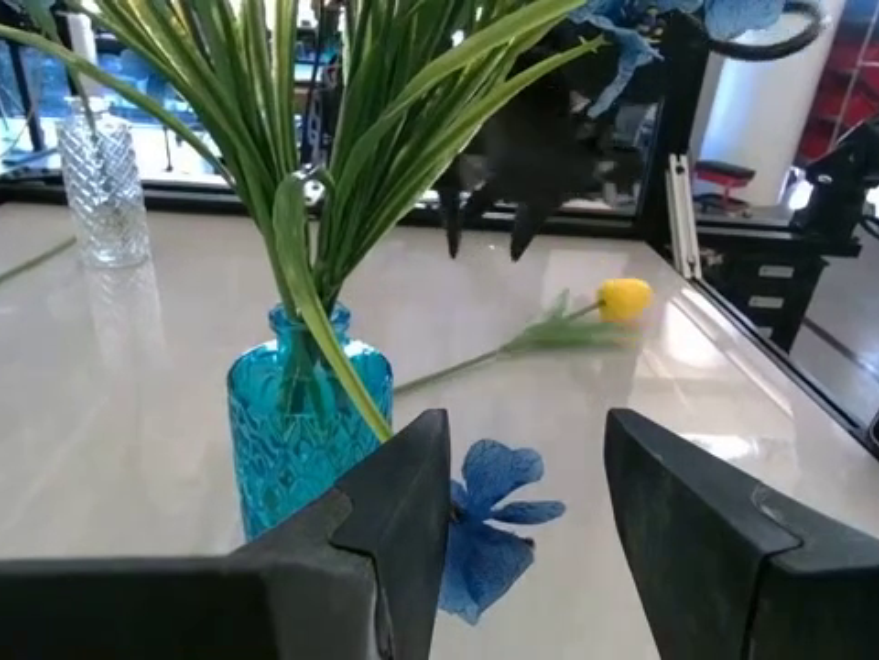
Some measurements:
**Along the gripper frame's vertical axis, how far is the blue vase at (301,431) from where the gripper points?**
Down: 55 mm.

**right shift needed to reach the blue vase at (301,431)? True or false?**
False.

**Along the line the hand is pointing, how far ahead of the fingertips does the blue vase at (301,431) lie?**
Approximately 101 mm.

